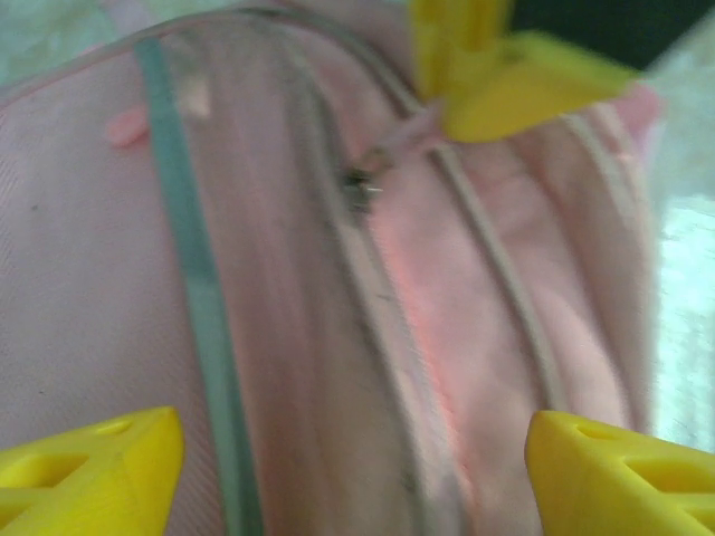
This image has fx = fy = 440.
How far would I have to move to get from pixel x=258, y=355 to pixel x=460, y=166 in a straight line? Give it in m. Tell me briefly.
Somewhere around 0.087m.

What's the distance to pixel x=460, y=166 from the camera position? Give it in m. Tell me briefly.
Pixel x=460, y=166 sits about 0.144m away.

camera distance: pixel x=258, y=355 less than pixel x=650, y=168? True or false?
true

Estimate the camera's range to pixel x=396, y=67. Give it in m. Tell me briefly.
Close to 0.162m.

